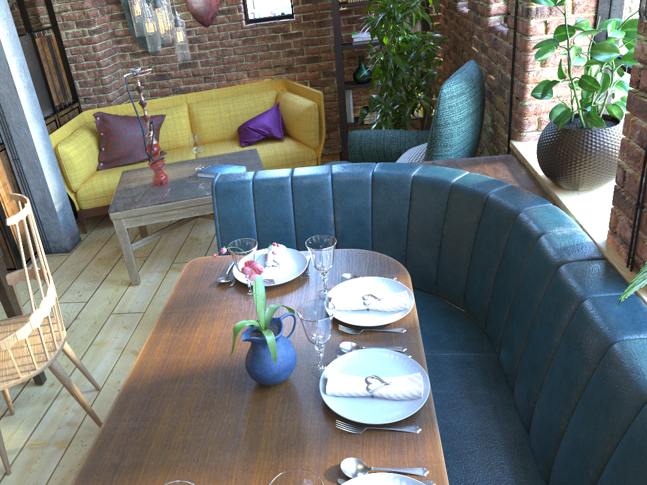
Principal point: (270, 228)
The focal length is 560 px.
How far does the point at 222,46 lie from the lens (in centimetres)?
465

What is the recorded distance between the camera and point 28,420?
243 centimetres

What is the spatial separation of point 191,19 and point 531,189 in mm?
3424

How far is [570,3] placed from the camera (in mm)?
2142

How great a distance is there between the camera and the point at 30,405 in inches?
99.1

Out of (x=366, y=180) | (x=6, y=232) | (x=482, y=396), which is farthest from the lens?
(x=6, y=232)

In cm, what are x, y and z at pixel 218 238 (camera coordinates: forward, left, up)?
(247, 23, -5)

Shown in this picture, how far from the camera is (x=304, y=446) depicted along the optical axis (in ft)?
4.13

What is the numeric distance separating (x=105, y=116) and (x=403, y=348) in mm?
3359

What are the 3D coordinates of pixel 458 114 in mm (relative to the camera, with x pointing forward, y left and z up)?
(2419, -815, 494)

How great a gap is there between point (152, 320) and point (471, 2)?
2542 millimetres

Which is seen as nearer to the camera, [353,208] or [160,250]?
[353,208]

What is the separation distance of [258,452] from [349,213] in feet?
4.20

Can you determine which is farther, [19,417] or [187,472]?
[19,417]

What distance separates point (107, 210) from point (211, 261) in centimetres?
228

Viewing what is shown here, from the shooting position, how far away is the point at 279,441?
1284 mm

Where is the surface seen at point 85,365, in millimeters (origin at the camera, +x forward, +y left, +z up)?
(2733, 906, -674)

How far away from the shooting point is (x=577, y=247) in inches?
61.6

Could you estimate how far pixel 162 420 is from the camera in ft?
4.57

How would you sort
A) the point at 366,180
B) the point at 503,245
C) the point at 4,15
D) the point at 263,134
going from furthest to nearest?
the point at 263,134, the point at 4,15, the point at 366,180, the point at 503,245

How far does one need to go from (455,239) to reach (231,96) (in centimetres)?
296

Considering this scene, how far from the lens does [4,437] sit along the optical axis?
2.35m

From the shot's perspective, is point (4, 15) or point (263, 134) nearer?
point (4, 15)
